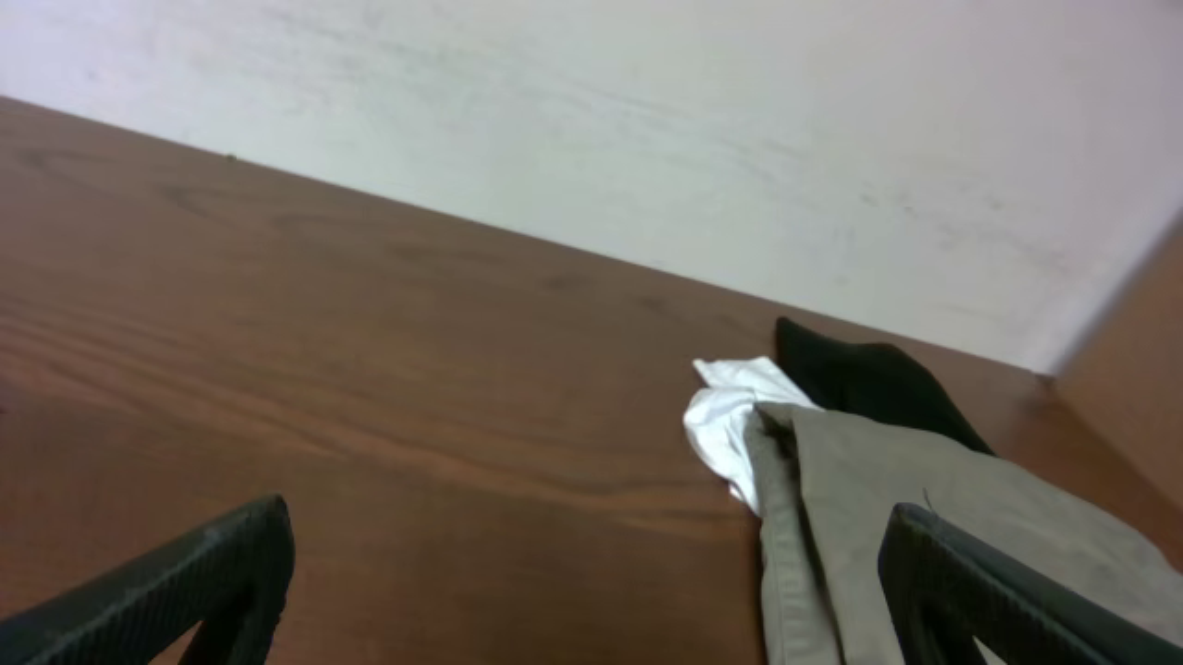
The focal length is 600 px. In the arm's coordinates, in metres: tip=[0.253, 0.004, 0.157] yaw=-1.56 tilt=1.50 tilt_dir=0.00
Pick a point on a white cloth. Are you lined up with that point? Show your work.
White cloth: pixel (745, 381)
Going straight down, the gripper lands: below the image
Error right in the image ≈ 0.156 m
Error up in the image ≈ 0.321 m
Image right, in the arm's axes = (cos(yaw), sin(yaw)) = (cos(-1.56), sin(-1.56)) = (0.011, -1.000)
Image up, in the arm's axes = (-sin(yaw), cos(yaw)) = (1.000, 0.011)
Move = error right × image right + error up × image up = 0.156 × (0.011, -1.000) + 0.321 × (1.000, 0.011) = (0.323, -0.152) m
New position = tip + move = (0.253, 0.004) + (0.323, -0.152) = (0.576, -0.148) m
Length of the move = √(0.323² + (-0.152)²) = 0.357 m
Lined up (within 0.02 m)? 0.357 ≥ 0.02, so no
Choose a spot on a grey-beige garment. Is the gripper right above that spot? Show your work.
Grey-beige garment: pixel (877, 464)
Going straight down, the gripper lands: below the image
Error right in the image ≈ 0.187 m
Error up in the image ≈ 0.189 m
Image right, in the arm's axes = (cos(yaw), sin(yaw)) = (cos(-1.56), sin(-1.56)) = (0.011, -1.000)
Image up, in the arm's axes = (-sin(yaw), cos(yaw)) = (1.000, 0.011)
Move = error right × image right + error up × image up = 0.187 × (0.011, -1.000) + 0.189 × (1.000, 0.011) = (0.191, -0.185) m
New position = tip + move = (0.253, 0.004) + (0.191, -0.185) = (0.444, -0.181) m
Length of the move = √(0.191² + (-0.185)²) = 0.266 m
Lined up (within 0.02 m)? 0.266 ≥ 0.02, so no
